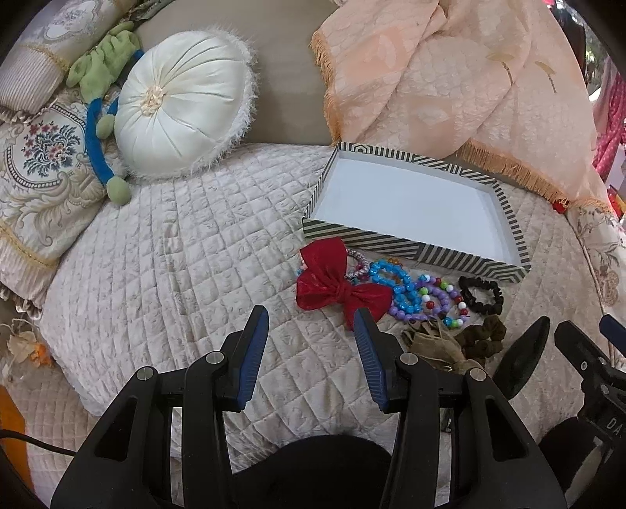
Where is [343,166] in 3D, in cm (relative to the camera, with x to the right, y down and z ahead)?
(6.3, -16.9, 42.4)

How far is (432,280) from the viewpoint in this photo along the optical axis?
261 mm

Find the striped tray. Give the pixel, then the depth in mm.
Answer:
(509,219), 301 mm

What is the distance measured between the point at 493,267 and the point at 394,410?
27.9cm

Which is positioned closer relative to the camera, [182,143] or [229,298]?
[229,298]

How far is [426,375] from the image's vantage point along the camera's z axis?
6.8cm

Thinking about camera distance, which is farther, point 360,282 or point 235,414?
point 360,282

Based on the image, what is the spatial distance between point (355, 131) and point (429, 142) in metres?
0.156

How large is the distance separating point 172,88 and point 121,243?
324mm

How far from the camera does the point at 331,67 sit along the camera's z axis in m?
0.377

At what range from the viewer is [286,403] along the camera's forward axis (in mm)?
194

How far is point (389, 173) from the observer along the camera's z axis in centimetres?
40.6

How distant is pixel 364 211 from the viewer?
34.5 cm

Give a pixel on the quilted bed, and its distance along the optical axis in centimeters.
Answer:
(164, 251), 31.5 centimeters

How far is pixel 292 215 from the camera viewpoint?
35.4 cm

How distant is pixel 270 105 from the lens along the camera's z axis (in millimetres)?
485

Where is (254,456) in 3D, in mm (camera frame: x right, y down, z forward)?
(-52, 189, 167)

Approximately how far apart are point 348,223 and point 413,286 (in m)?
0.127

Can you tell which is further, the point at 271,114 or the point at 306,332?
the point at 271,114
